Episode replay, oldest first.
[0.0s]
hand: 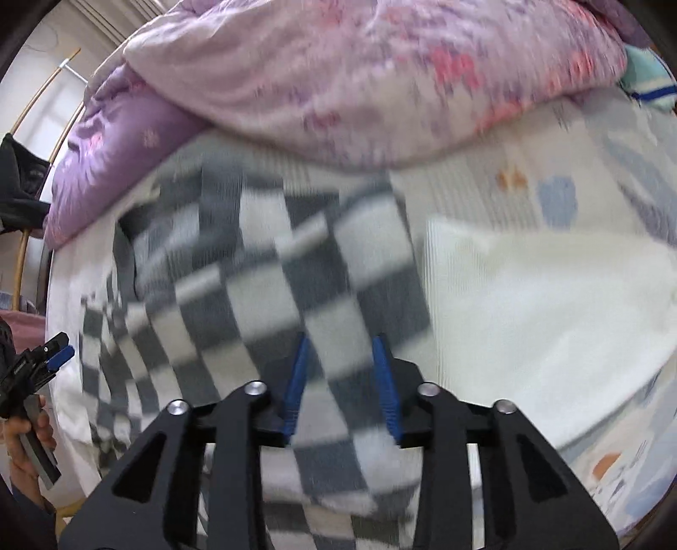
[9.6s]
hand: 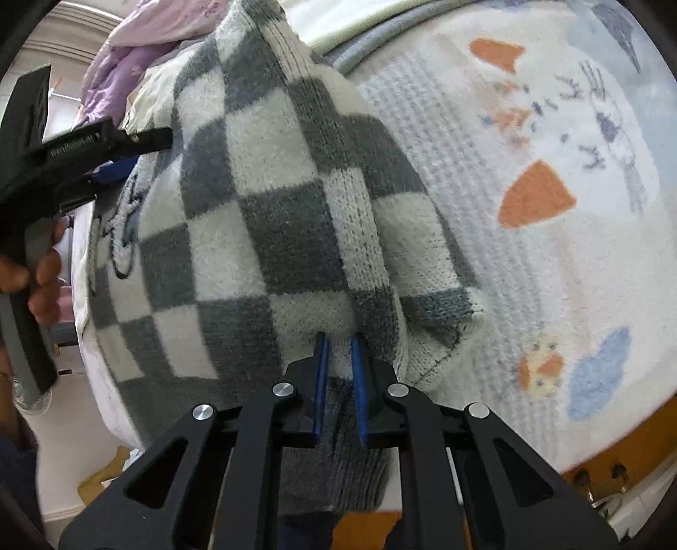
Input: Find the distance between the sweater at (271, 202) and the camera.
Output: I'd estimate 12.0 centimeters.
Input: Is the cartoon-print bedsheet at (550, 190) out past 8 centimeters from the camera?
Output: yes
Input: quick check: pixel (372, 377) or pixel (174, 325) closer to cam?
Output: pixel (372, 377)
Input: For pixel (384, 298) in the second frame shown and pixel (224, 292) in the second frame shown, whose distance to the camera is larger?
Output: Pixel (224, 292) in the second frame shown.
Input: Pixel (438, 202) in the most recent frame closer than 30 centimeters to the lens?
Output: yes
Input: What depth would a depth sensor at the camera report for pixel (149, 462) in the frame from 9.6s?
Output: The depth is 4.5 centimeters.
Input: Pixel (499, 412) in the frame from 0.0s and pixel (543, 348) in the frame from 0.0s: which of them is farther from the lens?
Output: It's pixel (543, 348) in the frame from 0.0s.
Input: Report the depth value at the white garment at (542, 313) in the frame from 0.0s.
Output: It's 15.8 centimeters away.
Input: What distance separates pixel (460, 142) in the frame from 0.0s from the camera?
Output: Looks like 20.9 centimeters.
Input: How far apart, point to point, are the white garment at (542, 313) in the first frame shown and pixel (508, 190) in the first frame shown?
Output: ~11.1 centimeters
